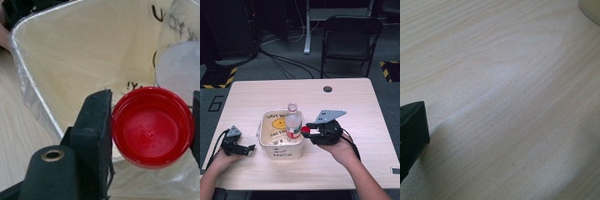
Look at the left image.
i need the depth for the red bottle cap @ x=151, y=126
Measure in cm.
9.7 cm, roughly.
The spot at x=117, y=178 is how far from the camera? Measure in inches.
Somewhere near 6.1 in.
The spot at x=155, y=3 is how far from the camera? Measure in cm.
26.7 cm.
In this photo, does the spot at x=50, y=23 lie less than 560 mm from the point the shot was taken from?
yep
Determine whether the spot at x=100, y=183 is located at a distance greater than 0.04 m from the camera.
yep
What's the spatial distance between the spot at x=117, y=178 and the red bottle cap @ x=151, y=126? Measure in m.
approx 0.068 m
